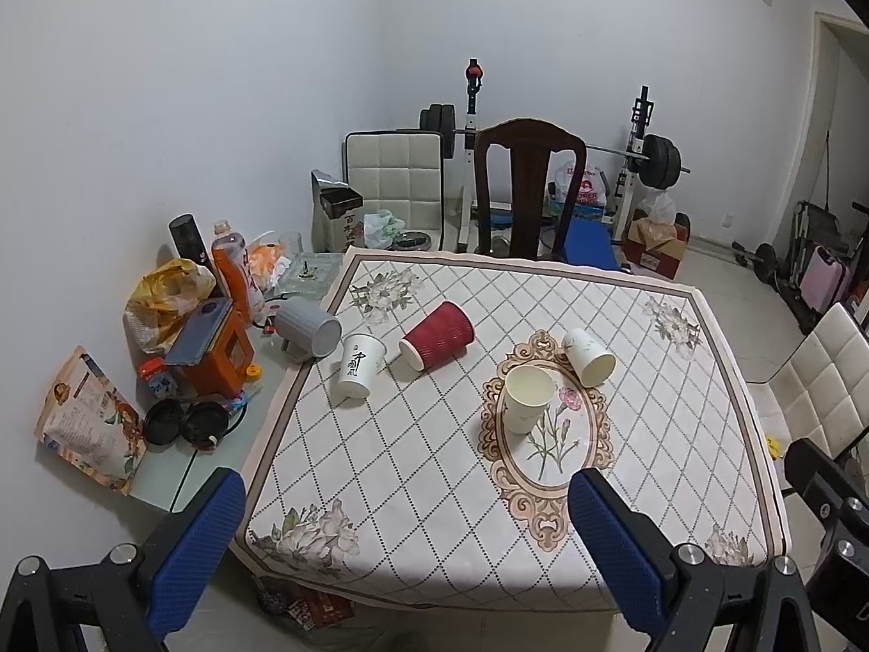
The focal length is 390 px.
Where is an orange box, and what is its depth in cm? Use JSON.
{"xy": [212, 352], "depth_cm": 59.2}
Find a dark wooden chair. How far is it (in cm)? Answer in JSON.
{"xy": [527, 183], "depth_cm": 134.6}
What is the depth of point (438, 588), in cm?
46.2
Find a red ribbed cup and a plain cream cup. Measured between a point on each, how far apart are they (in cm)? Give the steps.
Red ribbed cup: pixel (437, 336), depth ≈ 66.5 cm
Plain cream cup: pixel (527, 397), depth ≈ 54.0 cm
Offset across the image ≈ 15.1 cm
Depth offset = 66.5 − 54.0 = 12.5 cm
Straight-line distance = √(offset across the image² + depth offset²) = √(15.1² + 12.5²) = 19.6 cm
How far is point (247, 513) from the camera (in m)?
0.522
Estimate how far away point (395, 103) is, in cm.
207.2
